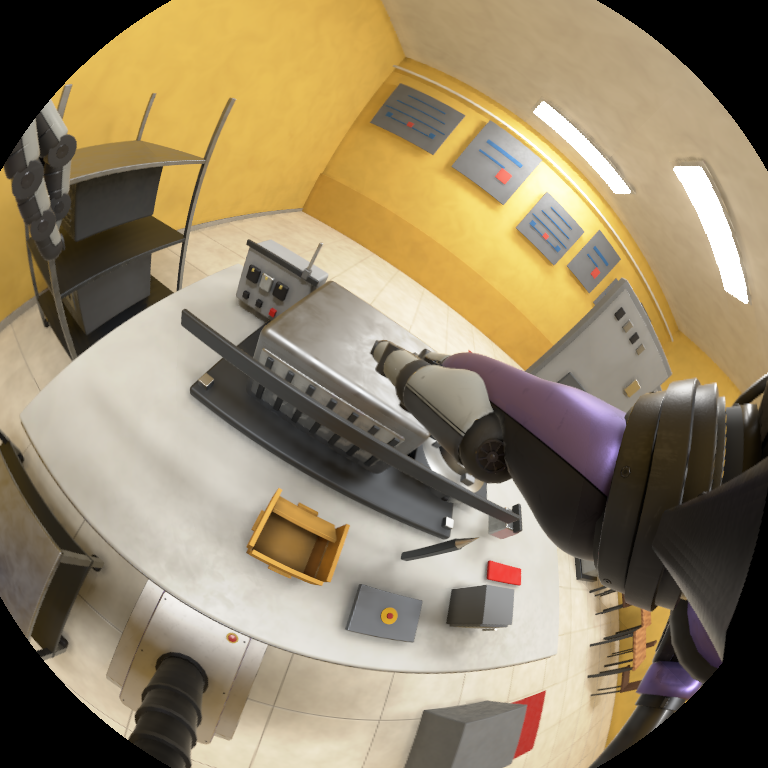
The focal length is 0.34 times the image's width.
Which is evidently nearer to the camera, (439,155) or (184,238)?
(184,238)

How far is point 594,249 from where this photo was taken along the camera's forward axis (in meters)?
3.391

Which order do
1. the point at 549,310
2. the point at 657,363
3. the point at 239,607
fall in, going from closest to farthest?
the point at 239,607 → the point at 657,363 → the point at 549,310

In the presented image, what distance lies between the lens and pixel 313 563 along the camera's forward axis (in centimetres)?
43.1

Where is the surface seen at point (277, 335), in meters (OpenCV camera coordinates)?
(-0.208, -0.095, 0.481)

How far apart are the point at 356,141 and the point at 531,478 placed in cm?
561.3

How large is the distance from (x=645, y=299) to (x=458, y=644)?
684.7 cm

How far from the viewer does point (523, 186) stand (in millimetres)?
3280

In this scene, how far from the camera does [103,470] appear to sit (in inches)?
12.06

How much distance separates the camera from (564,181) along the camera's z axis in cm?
294.3

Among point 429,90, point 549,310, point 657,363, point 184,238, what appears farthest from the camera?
point 549,310

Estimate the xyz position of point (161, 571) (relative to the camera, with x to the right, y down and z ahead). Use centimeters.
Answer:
(-42.1, 35.5, 28.0)

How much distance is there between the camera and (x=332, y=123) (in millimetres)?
2768

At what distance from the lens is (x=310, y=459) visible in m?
0.607

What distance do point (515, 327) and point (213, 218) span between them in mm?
5556

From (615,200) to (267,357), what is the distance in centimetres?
570.1

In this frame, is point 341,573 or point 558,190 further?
point 558,190

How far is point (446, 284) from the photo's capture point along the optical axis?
475.4 centimetres

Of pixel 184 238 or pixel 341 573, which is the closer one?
pixel 341 573

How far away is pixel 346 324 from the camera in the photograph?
2.053 ft

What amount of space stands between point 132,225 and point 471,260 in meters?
4.938

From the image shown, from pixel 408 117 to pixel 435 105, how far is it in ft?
1.769

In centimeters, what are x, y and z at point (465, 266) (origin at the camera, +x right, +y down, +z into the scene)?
(152.2, -219.4, 444.8)
